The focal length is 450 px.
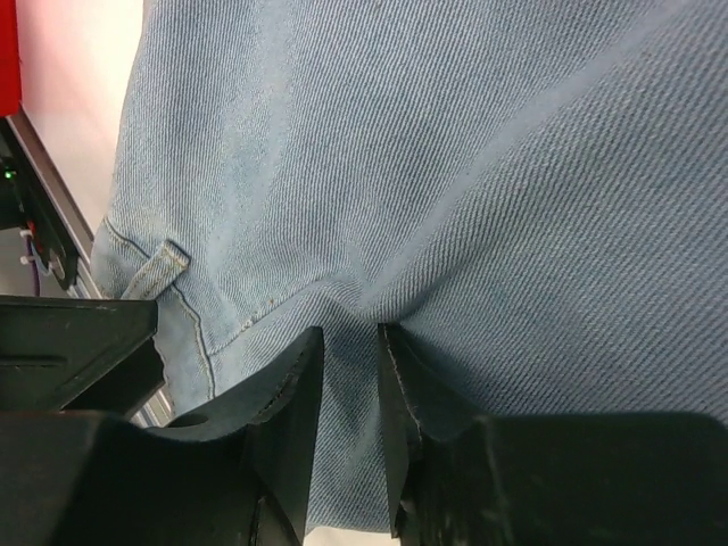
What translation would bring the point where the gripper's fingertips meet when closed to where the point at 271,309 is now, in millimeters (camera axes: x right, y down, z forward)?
(-30, -7, 20)

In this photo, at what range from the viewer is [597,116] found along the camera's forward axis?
0.086 metres

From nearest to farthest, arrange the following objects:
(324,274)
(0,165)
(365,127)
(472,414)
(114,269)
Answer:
(472,414) < (365,127) < (324,274) < (114,269) < (0,165)

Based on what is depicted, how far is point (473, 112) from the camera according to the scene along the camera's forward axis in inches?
4.15

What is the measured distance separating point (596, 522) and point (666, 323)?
0.248ft

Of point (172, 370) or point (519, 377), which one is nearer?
point (519, 377)

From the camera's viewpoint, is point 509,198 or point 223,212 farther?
point 223,212

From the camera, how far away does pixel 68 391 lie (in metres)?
0.166

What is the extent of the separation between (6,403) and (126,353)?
44 mm

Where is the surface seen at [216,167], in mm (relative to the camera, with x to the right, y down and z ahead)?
(-58, -42, 174)

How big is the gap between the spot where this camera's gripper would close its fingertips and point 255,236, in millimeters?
49

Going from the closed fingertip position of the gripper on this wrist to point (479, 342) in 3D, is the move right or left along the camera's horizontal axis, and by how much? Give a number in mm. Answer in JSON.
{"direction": "right", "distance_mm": 35}

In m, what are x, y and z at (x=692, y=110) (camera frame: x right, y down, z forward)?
(0.058, -0.029, 0.078)

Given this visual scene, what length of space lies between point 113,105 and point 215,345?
144 millimetres

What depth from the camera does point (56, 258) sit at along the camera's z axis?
0.411m

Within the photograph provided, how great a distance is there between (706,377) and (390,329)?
0.249 ft

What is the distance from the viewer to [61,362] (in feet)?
0.550

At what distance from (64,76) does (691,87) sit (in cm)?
32.3

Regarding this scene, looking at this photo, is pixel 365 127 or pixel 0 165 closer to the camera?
pixel 365 127

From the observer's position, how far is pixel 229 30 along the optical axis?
152mm

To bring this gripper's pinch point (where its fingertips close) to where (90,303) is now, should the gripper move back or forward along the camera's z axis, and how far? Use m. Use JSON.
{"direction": "forward", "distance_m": 0.024}

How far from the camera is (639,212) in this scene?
88mm

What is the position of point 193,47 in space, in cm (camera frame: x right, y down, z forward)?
(-6.2, -8.3, 16.1)

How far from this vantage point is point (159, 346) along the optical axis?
24.4cm

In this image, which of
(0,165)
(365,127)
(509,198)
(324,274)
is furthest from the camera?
(0,165)

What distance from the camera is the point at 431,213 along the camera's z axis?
11.6 centimetres

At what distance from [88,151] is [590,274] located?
30.4 centimetres
